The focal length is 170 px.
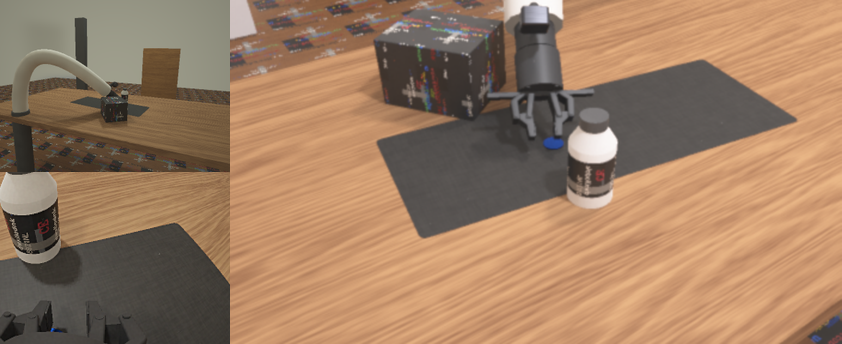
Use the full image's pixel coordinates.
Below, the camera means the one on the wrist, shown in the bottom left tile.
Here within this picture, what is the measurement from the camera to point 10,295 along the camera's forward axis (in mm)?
134

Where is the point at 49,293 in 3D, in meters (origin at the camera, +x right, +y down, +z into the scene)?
(-0.057, 0.033, 0.145)

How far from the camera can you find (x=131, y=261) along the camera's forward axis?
0.184m

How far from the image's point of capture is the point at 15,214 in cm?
11.3

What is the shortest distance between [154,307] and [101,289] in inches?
2.06

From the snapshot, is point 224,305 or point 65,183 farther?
point 65,183

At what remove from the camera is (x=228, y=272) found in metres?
0.197

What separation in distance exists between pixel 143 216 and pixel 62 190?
132mm

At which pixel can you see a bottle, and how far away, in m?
(30,205), 0.110 m

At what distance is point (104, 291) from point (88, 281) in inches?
0.69

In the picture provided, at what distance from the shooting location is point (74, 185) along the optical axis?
0.881 feet

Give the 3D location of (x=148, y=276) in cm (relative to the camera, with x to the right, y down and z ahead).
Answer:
(3.4, 1.9, 17.6)

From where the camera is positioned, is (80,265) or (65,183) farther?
(65,183)

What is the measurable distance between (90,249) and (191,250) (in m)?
0.128

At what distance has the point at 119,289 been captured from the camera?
0.161 metres

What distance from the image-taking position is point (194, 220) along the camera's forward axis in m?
0.258

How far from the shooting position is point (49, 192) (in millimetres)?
117
